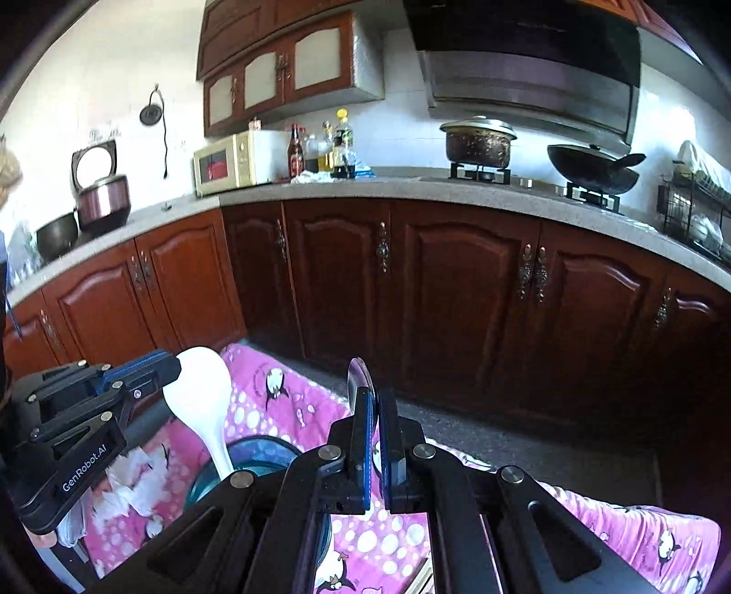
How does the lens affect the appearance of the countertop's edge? Wide-angle distortion makes the countertop's edge appear curved.
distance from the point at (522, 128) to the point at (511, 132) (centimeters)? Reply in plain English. Measured in 3D, the distance from the point at (522, 128) to the point at (511, 132) is 34.9 cm.
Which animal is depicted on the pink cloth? A penguin
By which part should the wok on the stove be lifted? By its handle
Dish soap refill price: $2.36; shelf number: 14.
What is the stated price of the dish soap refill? $2.36
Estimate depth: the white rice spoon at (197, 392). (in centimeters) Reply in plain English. The camera is separated from the white rice spoon at (197, 392) by 15.6 cm.
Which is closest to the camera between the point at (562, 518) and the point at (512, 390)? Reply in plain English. In this photo, of the point at (562, 518) and the point at (512, 390), the one closer to the camera is the point at (562, 518).
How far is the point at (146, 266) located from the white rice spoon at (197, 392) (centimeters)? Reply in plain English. The actual distance between the point at (146, 266) and the white rice spoon at (197, 392) is close to 100.9 cm.
